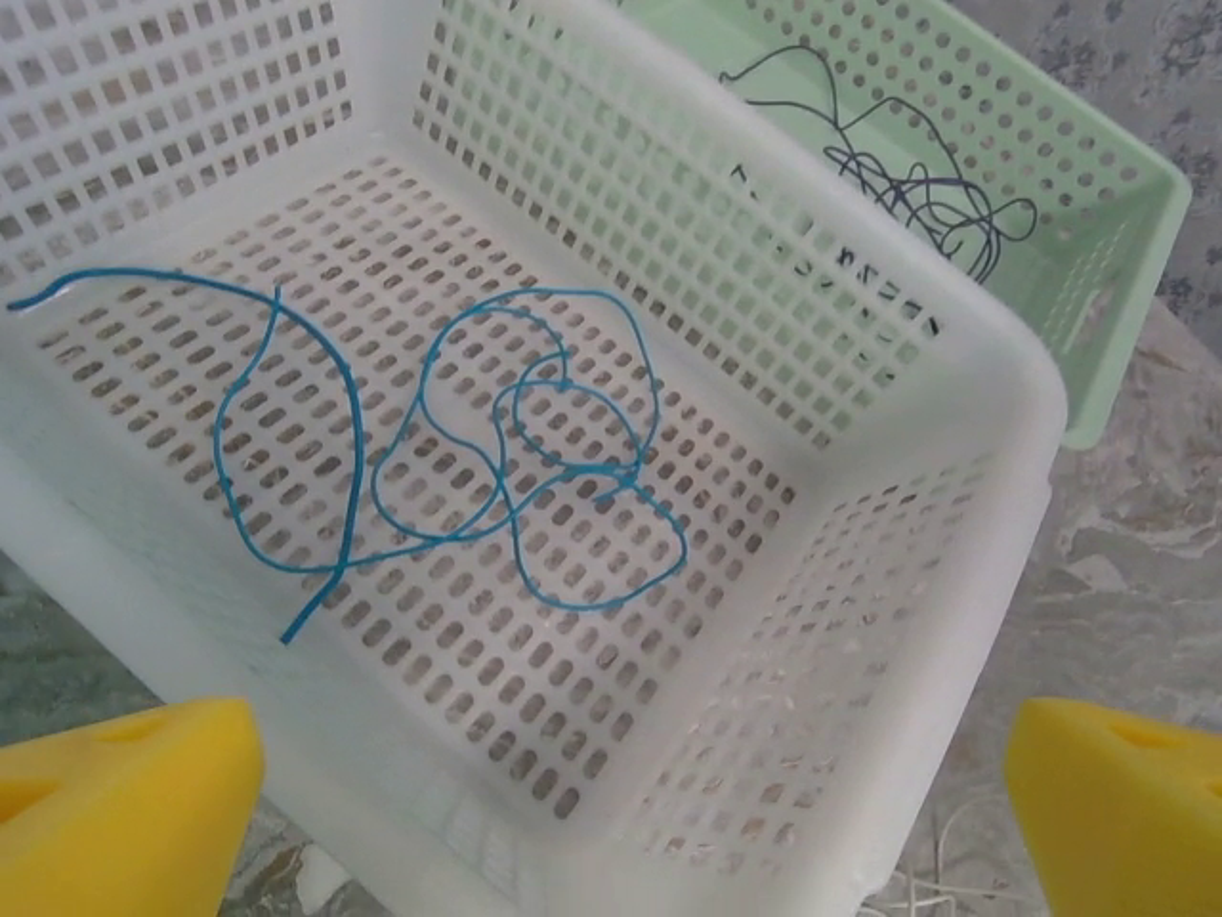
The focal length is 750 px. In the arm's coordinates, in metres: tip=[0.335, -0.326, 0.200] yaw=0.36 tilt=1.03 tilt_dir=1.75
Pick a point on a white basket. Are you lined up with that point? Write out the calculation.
White basket: at (955, 329)
Spot straight below the gripper: (496, 834)
Gap right in the picture ≈ 0.147 m
Gap up in the picture ≈ 0.167 m
Picture right, in the arm's axes = (cos(yaw), sin(yaw)) = (cos(0.36), sin(0.36)) = (0.936, 0.352)
Picture up, in the arm's axes = (-sin(yaw), cos(yaw)) = (-0.352, 0.936)
Move = gap right × picture right + gap up × picture up = 0.147 × (0.936, 0.352) + 0.167 × (-0.352, 0.936) = (0.079, 0.208) m
Target = tip + move = (0.335, -0.326) + (0.079, 0.208) = (0.414, -0.118) m
Length of the move = √(0.079² + 0.208²) = 0.222 m
Lined up (within 0.02 m)? 0.222 ≥ 0.02, so no
